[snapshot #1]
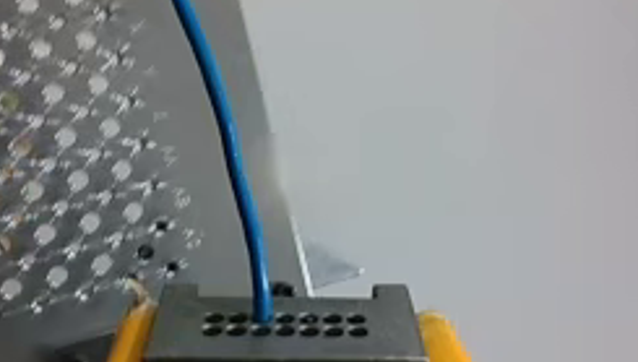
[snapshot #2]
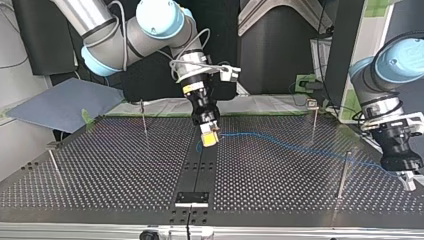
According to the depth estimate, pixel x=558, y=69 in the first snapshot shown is 438 mm from the camera.
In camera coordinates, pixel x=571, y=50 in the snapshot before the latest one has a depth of 440 mm.
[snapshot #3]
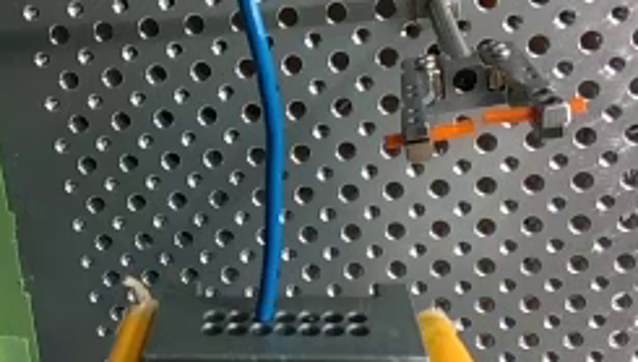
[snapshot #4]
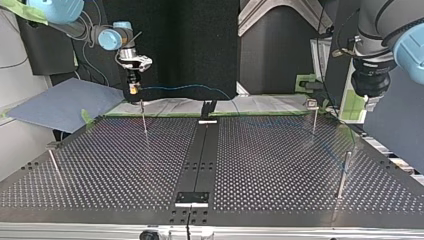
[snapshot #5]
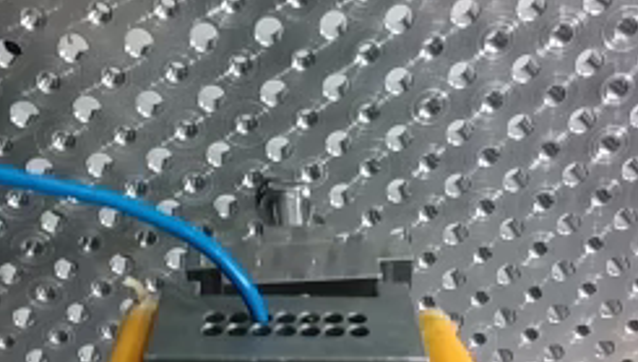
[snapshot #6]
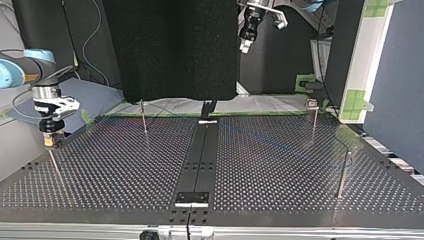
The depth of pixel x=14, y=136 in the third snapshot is 358 mm.
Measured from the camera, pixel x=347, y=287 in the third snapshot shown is 374 mm away.
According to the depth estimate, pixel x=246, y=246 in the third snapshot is 370 mm from the camera.
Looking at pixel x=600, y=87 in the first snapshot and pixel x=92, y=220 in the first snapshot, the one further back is pixel x=600, y=87 in the first snapshot.
